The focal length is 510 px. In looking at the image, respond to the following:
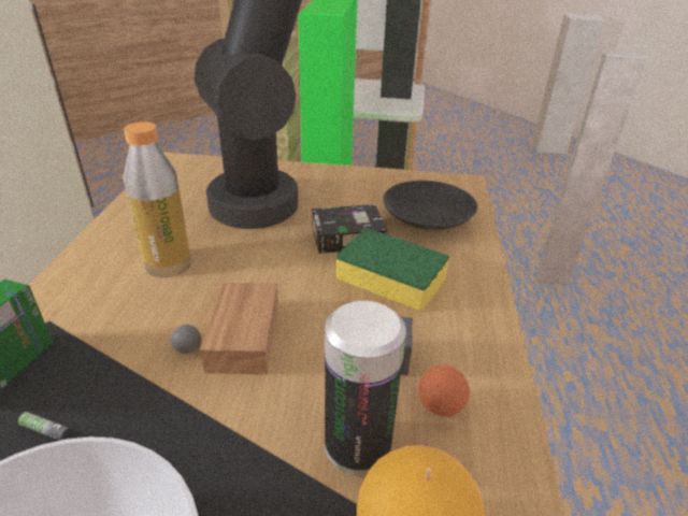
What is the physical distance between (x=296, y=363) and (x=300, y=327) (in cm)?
5.0

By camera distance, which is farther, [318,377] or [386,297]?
[386,297]

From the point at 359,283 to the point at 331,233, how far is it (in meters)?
0.080

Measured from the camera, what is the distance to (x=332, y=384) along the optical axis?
1.126ft

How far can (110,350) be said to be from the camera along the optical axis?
491mm

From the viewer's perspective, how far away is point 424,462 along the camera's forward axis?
319 mm

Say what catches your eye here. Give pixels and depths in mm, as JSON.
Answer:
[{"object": "block", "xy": [241, 329], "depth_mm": 476}, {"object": "ball", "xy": [444, 390], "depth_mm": 413}, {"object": "sponge", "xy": [392, 268], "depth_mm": 554}, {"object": "bottle", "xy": [155, 203], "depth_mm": 532}]

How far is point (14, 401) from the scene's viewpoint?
440 millimetres

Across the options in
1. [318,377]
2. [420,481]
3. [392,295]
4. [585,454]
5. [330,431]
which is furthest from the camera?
[585,454]

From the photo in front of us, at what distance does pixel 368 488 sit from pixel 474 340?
0.235 meters

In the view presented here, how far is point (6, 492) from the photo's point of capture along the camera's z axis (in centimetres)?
34.3

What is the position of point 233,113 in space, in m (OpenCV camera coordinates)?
(-0.126, -0.165, 0.585)

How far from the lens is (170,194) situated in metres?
0.538

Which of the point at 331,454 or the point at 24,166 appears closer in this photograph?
the point at 331,454

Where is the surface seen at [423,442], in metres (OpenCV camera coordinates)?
(0.064, 0.150, 0.417)

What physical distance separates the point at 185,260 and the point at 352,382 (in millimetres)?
331

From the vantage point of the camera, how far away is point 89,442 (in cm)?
35.8

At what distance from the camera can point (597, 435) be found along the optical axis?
1309 millimetres
